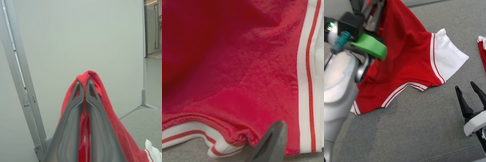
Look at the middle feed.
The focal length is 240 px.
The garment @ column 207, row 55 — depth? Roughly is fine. ~11 inches.
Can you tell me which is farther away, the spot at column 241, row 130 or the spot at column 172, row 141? The spot at column 172, row 141.
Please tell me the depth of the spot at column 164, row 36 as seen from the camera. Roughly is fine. ~10 inches.
